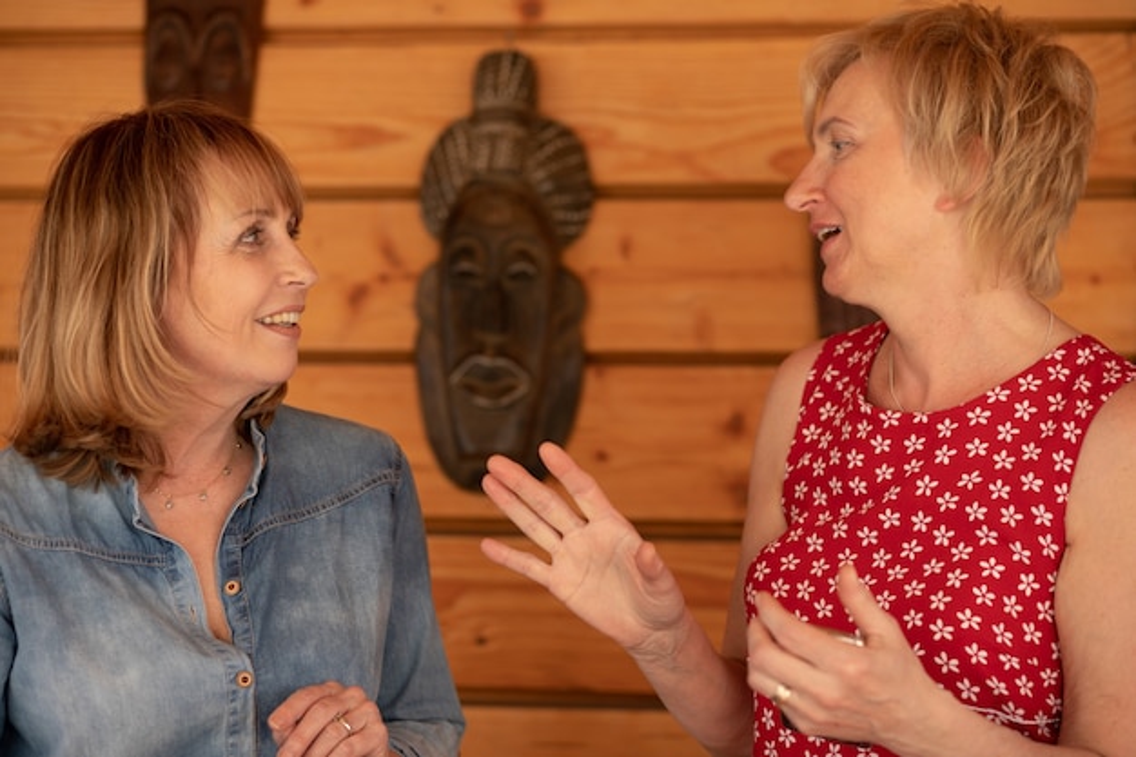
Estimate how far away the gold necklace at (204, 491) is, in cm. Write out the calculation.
Endpoints: (161, 500), (243, 450)
Actual size: about 10.5 cm
Apparent size = sqrt((243 - 161)^2 + (500 - 450)^2) = 96 px
Focal length: about 1450 px
Depth = focal length * actual size / apparent size = 1450 * 10.5 / 96 = 158.6 cm
